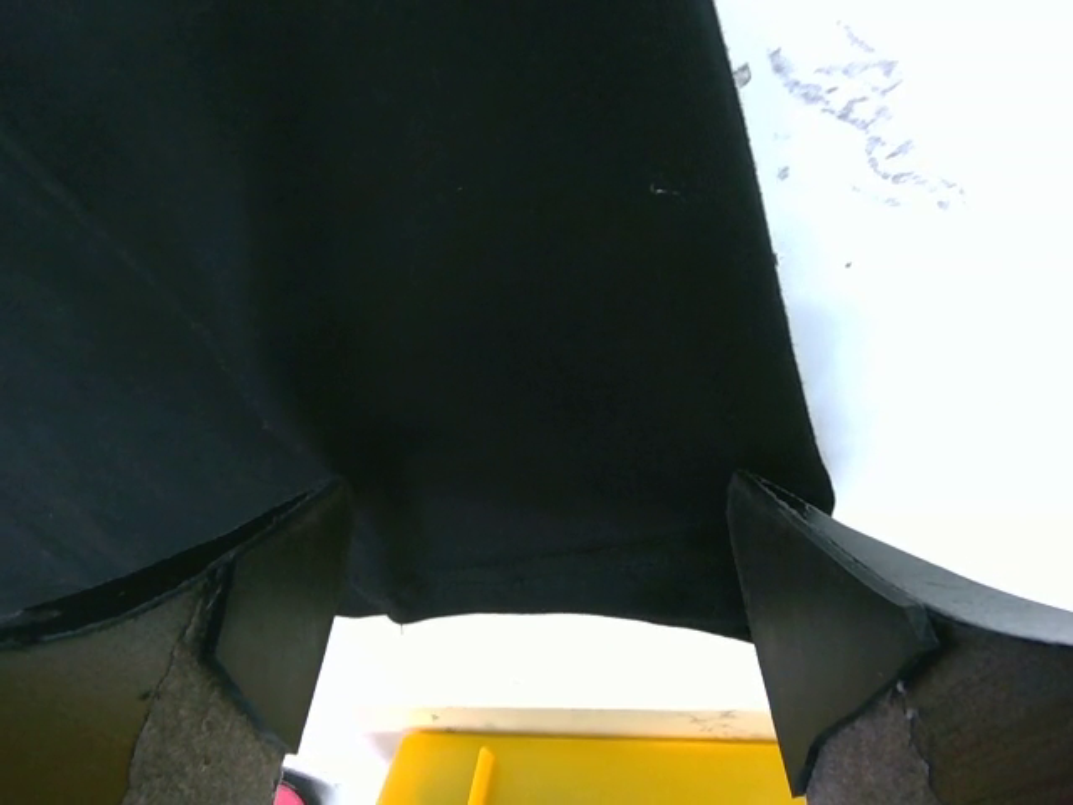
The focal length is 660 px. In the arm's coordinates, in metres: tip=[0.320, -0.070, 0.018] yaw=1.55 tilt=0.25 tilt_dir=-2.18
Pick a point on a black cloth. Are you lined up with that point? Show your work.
Black cloth: at (426, 252)
Going straight down, the gripper lands at: (541, 479)
Error right in the image ~ -0.020 m
Error up in the image ~ 0.056 m
Image right, in the arm's axes = (cos(yaw), sin(yaw)) = (cos(1.55), sin(1.55)) = (0.021, 1.000)
Image up, in the arm's axes = (-sin(yaw), cos(yaw)) = (-1.000, 0.021)
Move = error right * image right + error up * image up = -0.020 * (0.021, 1.000) + 0.056 * (-1.000, 0.021) = (-0.056, -0.019) m
New position = tip + move = (0.320, -0.070) + (-0.056, -0.019) = (0.264, -0.089) m
Distance to move = sqrt((-0.056)**2 + (-0.019)**2) = 0.059 m
Lined up (within 0.02 m)? 0.059 >= 0.02, so no
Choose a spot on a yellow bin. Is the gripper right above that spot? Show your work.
Yellow bin: at (441, 767)
Going straight down, the gripper lands at: (541, 479)
Error right in the image ~ -0.039 m
Error up in the image ~ -0.171 m
Image right, in the arm's axes = (cos(yaw), sin(yaw)) = (cos(1.55), sin(1.55)) = (0.021, 1.000)
Image up, in the arm's axes = (-sin(yaw), cos(yaw)) = (-1.000, 0.021)
Move = error right * image right + error up * image up = -0.039 * (0.021, 1.000) + (-0.171) * (-1.000, 0.021) = (0.170, -0.043) m
New position = tip + move = (0.320, -0.070) + (0.170, -0.043) = (0.490, -0.113) m
Distance to move = sqrt(0.170**2 + (-0.043)**2) = 0.175 m
Lined up (within 0.02 m)? 0.175 >= 0.02, so no
